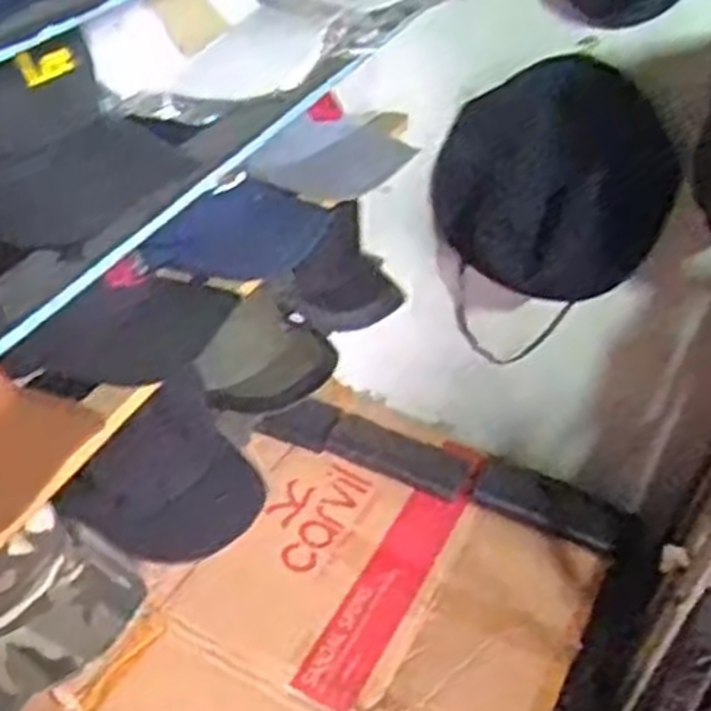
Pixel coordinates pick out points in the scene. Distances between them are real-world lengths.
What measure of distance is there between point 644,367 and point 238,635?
0.609 meters

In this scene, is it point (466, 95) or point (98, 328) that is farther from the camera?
point (466, 95)

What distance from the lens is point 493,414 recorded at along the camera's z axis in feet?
4.639

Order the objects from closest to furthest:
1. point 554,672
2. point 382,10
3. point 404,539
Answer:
point 382,10, point 554,672, point 404,539

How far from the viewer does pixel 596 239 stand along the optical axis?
119.3 centimetres

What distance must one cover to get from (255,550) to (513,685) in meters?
0.326

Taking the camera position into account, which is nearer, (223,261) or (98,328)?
(98,328)

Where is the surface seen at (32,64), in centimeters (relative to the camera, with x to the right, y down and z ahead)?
(-19.3, -17.4, 58.3)

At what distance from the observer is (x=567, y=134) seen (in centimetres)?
115.2

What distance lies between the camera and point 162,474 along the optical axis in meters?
0.903

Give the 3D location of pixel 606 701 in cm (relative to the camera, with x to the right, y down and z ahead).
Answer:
(29.6, 41.1, 122.0)

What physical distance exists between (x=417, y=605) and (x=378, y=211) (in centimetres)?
49.4

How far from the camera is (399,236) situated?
1.317 meters

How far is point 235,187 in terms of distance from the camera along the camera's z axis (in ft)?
3.026

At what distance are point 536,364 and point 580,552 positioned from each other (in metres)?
0.250

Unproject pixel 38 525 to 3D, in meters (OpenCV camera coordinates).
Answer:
(-0.257, 0.138, 0.793)

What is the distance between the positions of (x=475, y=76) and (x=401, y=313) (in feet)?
1.110

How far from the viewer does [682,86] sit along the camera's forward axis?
3.123 ft

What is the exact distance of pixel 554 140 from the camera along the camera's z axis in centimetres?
116.6

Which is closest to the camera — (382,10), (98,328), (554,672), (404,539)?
(98,328)

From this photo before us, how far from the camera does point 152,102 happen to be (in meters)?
0.723

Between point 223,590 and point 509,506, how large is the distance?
0.390 metres

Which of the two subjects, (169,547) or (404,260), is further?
(404,260)
